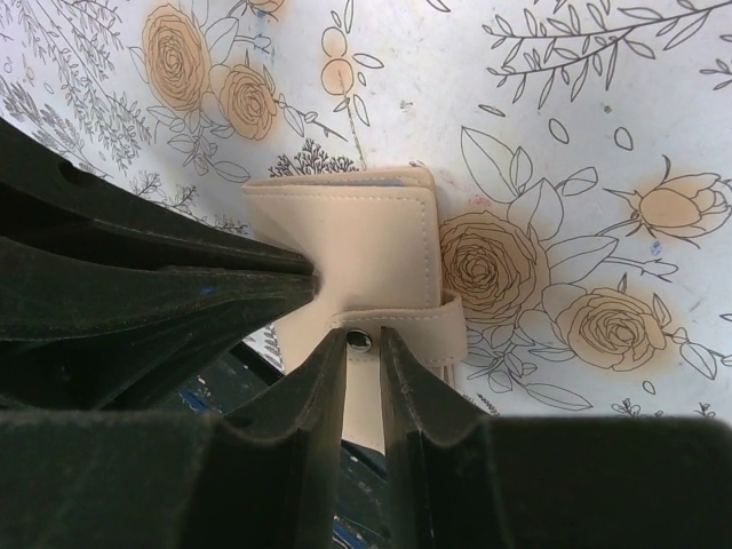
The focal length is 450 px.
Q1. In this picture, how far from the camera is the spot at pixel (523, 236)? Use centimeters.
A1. roughly 13.3 centimeters

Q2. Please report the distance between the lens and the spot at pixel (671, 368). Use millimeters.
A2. roughly 125 millimeters

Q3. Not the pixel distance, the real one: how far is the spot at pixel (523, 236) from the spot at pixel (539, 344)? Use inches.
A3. roughly 1.4 inches

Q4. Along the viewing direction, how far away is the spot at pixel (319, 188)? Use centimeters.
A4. roughly 15.1 centimeters

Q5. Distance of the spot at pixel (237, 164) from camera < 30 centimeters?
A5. yes

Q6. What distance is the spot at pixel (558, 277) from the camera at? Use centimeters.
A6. roughly 13.2 centimeters

